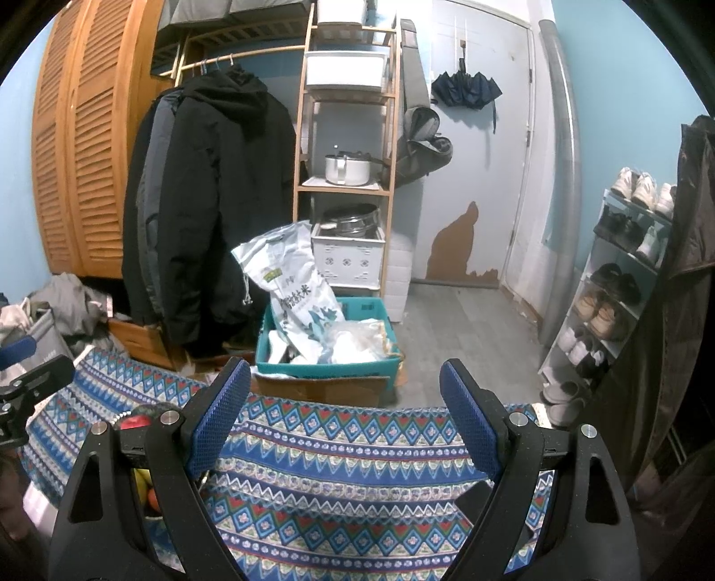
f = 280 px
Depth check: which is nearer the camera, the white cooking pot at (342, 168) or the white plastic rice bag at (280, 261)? the white plastic rice bag
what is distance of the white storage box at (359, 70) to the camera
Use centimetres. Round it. 58 cm
